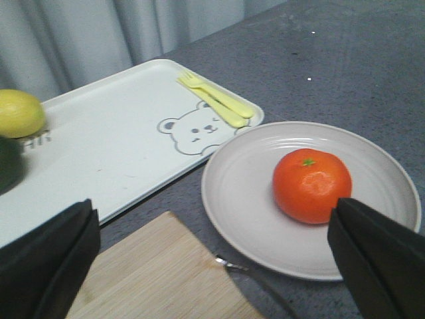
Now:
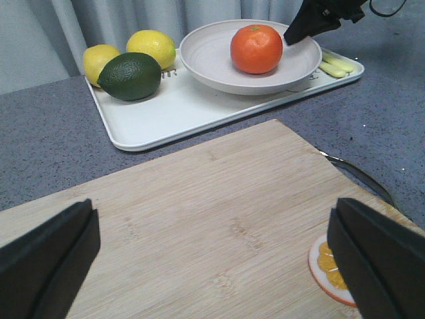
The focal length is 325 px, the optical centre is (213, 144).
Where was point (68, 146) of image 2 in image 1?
out of view
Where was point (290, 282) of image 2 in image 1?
out of view
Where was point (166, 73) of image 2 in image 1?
[36, 139]
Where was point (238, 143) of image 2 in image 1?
[121, 264]
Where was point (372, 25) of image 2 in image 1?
[271, 42]
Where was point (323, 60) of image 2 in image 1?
[221, 103]
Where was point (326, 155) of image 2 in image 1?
[228, 262]
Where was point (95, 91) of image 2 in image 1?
out of view
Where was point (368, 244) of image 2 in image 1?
on the gripper
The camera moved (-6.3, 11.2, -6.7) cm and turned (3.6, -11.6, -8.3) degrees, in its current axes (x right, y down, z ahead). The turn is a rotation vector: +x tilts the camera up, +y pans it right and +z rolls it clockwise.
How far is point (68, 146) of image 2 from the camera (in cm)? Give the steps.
In image 1: out of view, so can't triangulate
Depth ≈ 39.6 cm
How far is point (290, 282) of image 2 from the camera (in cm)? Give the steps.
In image 1: out of view, so can't triangulate
Depth ≈ 22.1 cm
